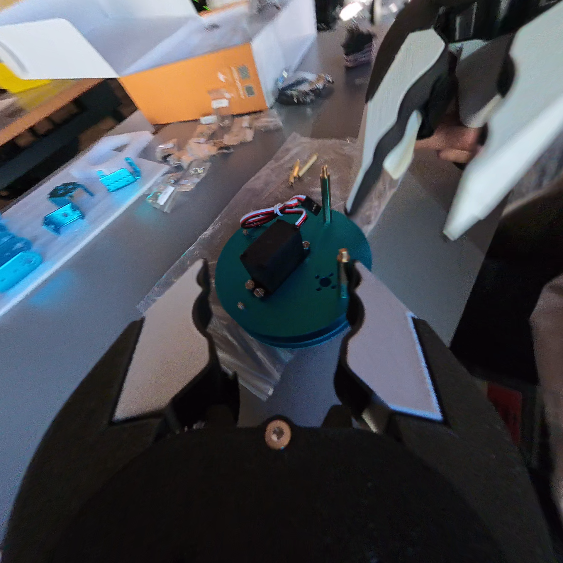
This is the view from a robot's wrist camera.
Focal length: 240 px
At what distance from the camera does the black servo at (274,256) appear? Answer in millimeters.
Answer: about 147 millimeters
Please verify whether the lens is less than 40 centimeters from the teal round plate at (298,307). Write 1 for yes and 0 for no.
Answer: 1
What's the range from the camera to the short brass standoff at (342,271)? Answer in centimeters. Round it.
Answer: about 14 centimeters
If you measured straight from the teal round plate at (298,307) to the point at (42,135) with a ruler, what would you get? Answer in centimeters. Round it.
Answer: about 140 centimeters
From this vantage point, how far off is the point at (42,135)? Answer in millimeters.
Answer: about 951 millimeters
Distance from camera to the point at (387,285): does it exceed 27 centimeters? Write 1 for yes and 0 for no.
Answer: 0
